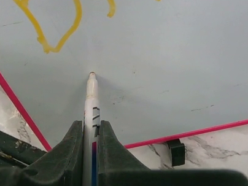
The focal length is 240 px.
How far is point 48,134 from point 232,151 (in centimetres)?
19.0

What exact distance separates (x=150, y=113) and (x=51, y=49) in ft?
0.338

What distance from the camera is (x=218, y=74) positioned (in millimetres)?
196

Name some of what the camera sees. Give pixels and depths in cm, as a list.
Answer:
- marker (91, 94): 16.3 cm

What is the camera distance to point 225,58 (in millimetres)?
186

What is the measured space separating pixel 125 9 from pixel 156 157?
0.552 feet

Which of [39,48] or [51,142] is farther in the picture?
[51,142]

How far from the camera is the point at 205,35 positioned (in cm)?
17.2

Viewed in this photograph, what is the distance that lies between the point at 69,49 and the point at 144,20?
55mm

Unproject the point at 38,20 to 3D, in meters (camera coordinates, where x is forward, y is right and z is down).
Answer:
(0.153, -0.056, -0.047)

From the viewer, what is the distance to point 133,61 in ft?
0.593

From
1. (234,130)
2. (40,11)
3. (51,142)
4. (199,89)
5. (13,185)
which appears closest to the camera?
(13,185)

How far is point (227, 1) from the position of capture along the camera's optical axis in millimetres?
159

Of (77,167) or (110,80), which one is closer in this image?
(77,167)

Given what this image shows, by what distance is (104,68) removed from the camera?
7.16 inches

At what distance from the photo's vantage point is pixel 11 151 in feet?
0.911

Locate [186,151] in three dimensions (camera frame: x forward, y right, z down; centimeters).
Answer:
(26.3, 6.6, 6.2)

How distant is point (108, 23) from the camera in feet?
0.525
